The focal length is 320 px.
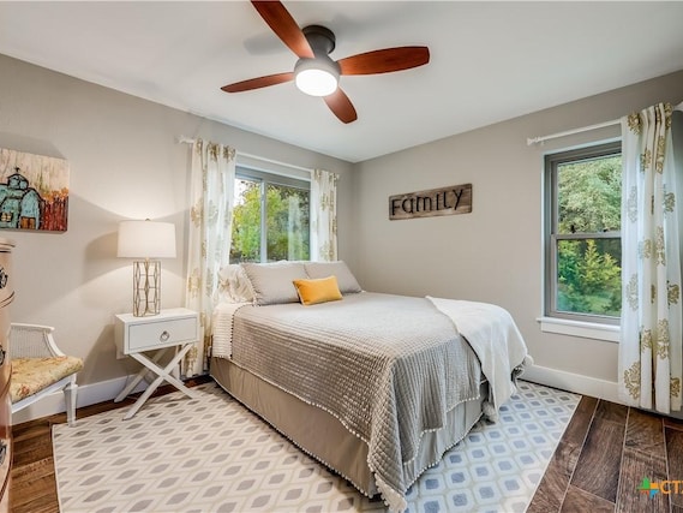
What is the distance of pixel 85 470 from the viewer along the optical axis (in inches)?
68.9

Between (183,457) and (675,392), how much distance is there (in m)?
3.16

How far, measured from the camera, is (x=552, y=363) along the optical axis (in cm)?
270

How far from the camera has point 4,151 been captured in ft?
7.15

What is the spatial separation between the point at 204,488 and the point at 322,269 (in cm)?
202

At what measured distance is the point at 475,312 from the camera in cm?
212

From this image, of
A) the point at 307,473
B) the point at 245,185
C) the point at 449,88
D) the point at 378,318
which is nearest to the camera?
the point at 307,473

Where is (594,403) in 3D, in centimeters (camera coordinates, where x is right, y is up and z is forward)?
(196, -113, 237)

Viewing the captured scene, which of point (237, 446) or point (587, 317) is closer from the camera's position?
point (237, 446)

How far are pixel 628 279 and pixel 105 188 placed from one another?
4.03m

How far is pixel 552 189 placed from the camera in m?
2.83

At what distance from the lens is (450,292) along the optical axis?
340 centimetres

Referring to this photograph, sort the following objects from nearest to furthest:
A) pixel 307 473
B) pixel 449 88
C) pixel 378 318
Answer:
pixel 307 473, pixel 378 318, pixel 449 88

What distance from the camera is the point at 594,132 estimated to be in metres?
2.51

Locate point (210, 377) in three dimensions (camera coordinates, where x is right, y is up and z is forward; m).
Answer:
(-1.21, -1.13, 3.02)

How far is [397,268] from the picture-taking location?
156 inches

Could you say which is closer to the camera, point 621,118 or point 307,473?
point 307,473

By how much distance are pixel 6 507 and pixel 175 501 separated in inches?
27.3

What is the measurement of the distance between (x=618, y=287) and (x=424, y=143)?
2.35 m

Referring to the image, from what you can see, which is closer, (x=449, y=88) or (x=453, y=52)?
(x=453, y=52)

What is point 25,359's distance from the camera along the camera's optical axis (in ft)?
6.73

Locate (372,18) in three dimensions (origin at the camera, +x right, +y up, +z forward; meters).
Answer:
(0.18, 1.33, 1.77)

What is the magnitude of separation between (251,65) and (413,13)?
116cm
